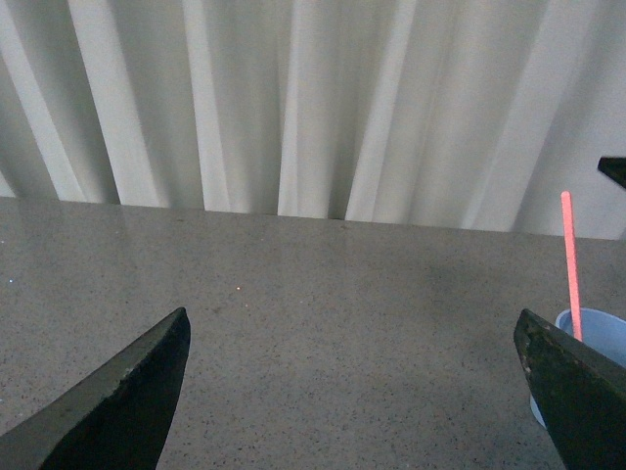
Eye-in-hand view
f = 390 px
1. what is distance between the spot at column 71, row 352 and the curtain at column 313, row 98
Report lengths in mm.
Approx. 441 mm
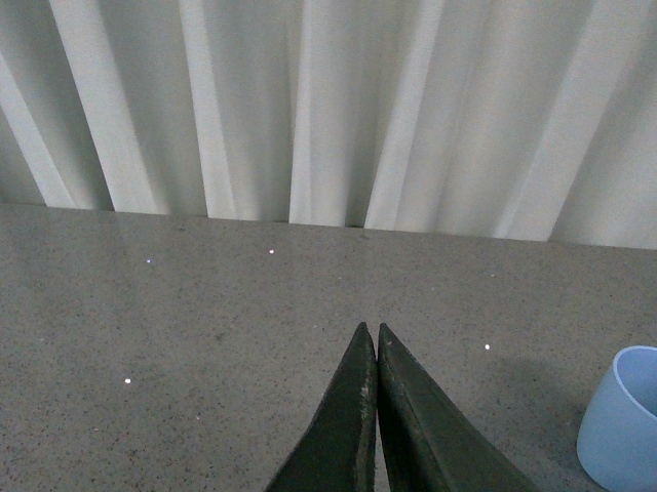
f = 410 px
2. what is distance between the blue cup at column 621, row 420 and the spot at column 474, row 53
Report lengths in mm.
Approx. 422 mm
